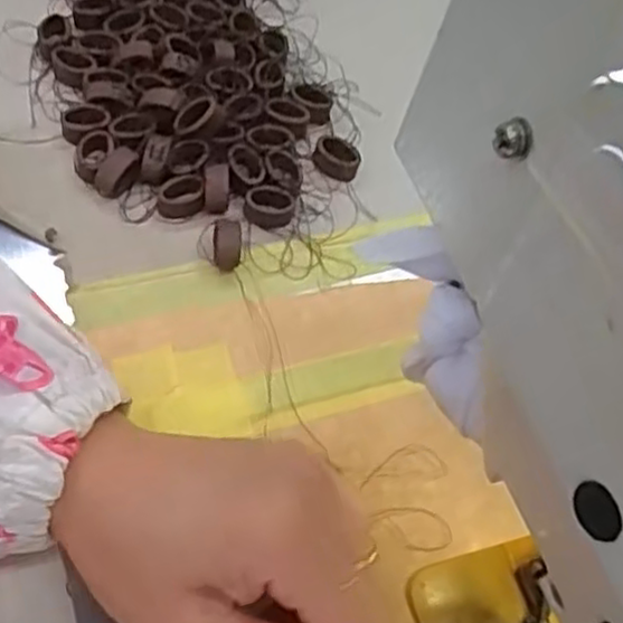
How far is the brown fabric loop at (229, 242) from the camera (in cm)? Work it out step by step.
Endpoints: (227, 217), (227, 273)
Physical size ≈ 2.2 cm
Size in the image = 273 - 217 = 56 px
Focal length ≈ 780 px
Depth = focal length * physical size / size in the image = 780 * 2.2 / 56 = 30.6 cm
